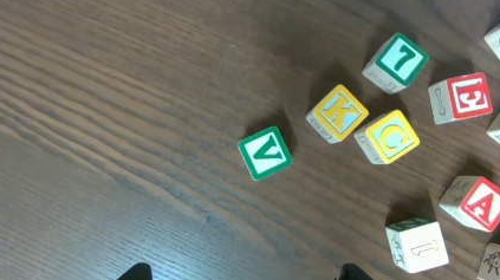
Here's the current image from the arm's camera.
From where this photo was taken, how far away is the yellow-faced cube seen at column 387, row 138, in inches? about 10.7 in
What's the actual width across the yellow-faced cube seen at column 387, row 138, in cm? about 3.7 cm
